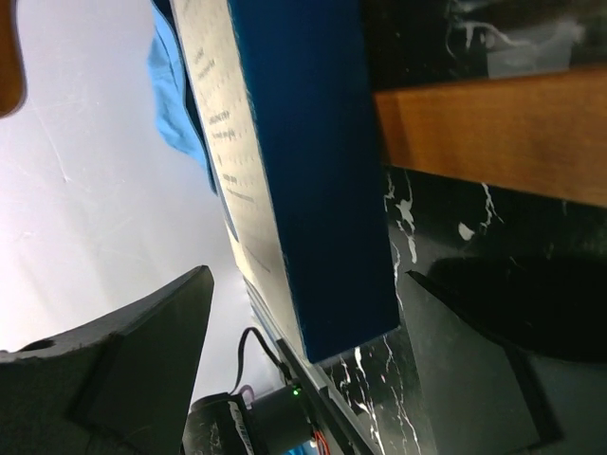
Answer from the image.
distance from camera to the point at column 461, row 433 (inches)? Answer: It's 3.6 inches away.
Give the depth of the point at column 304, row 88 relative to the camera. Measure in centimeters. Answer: Around 8.7 centimeters.
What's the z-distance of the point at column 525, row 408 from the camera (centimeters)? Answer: Roughly 6.4 centimeters.
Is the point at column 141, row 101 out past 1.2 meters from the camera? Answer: Nope.
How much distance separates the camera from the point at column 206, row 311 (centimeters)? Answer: I'd estimate 14.2 centimeters.
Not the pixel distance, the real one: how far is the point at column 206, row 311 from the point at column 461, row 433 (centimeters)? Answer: Straight line: 9.4 centimeters.
